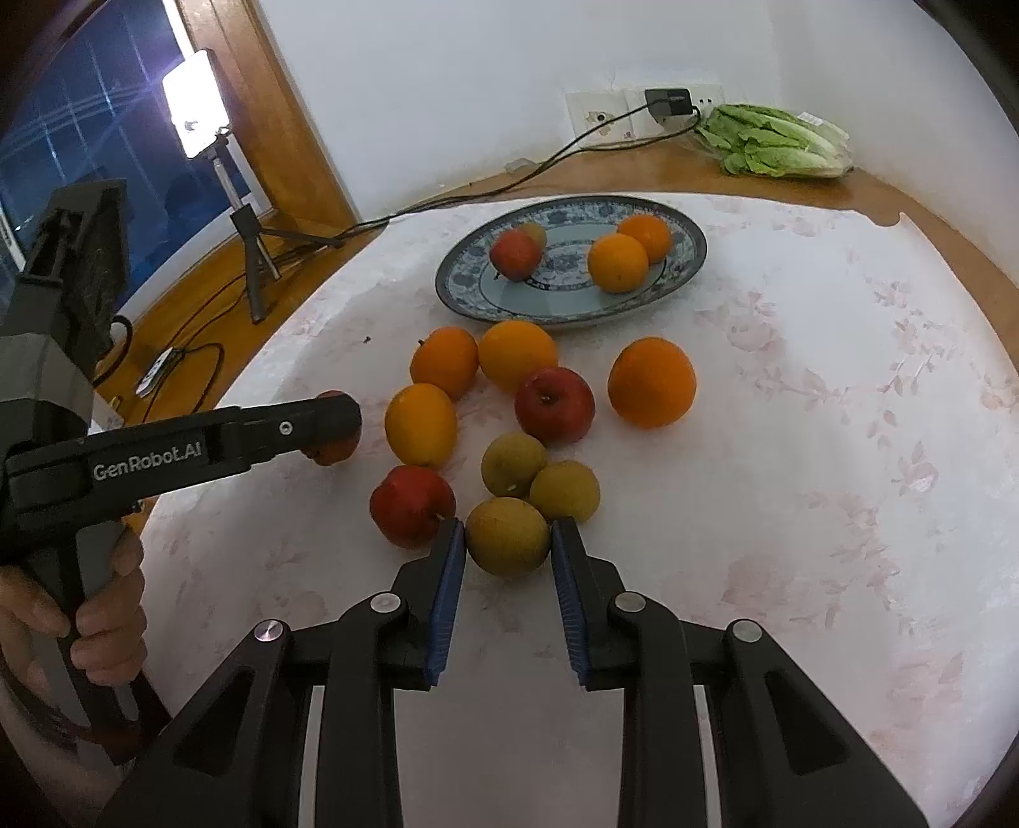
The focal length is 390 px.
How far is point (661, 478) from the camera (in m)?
0.140
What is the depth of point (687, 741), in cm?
4.0
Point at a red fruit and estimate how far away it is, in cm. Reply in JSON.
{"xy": [412, 501], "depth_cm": 13.1}
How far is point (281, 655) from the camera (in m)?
0.057
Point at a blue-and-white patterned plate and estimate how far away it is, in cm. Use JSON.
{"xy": [560, 294], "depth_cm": 21.9}
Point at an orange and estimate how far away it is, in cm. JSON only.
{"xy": [653, 381], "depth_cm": 13.5}
